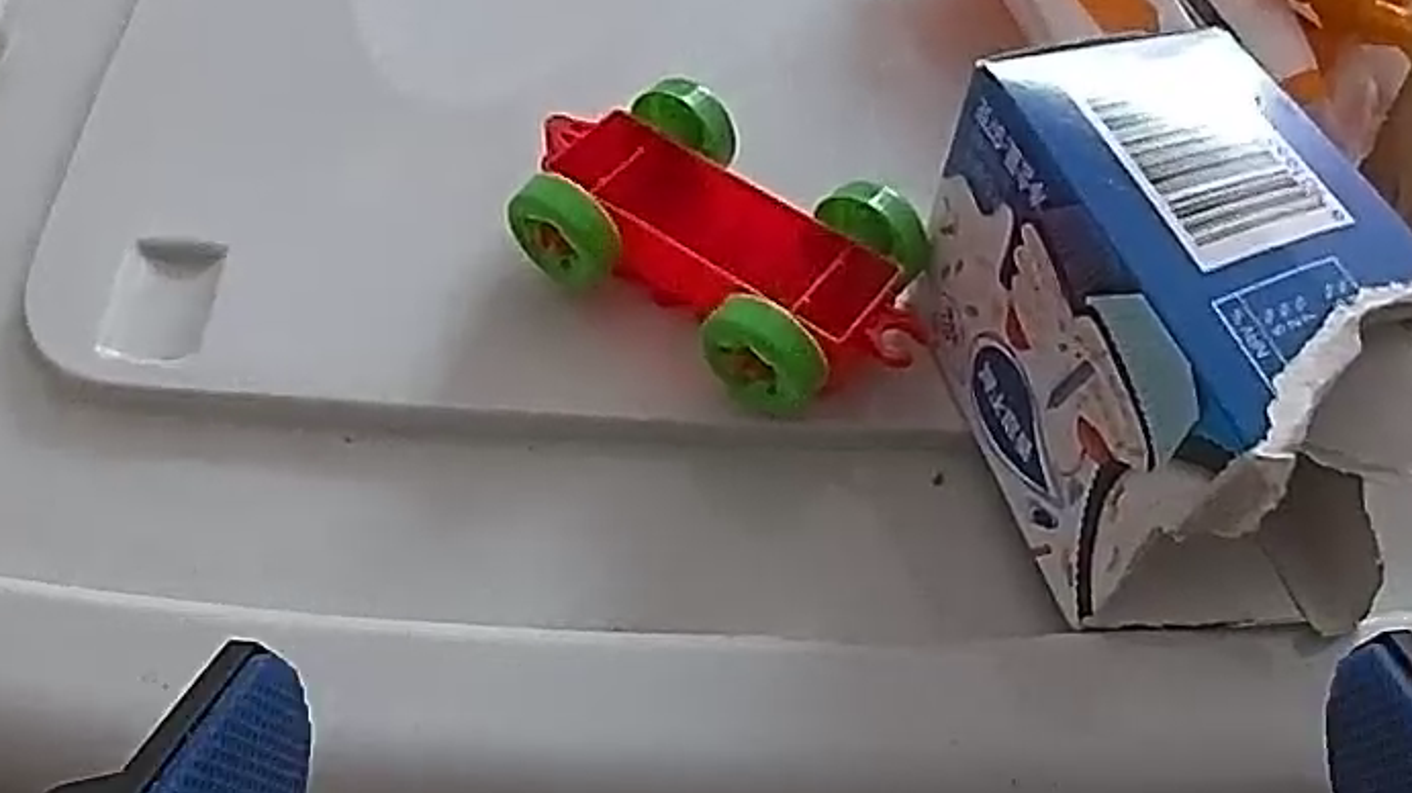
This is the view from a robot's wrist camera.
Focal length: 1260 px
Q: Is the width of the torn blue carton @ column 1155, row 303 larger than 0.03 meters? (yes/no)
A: yes
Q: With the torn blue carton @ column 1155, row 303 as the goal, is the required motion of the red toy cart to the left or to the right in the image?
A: right
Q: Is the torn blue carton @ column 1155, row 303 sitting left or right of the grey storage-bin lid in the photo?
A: right
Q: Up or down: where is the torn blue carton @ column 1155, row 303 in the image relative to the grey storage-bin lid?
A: up
